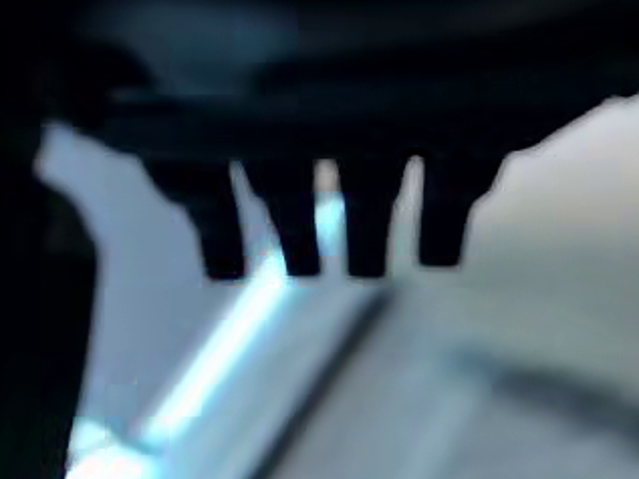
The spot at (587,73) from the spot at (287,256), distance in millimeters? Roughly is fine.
78

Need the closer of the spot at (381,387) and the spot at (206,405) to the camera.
spot at (381,387)

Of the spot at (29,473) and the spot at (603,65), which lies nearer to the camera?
spot at (603,65)

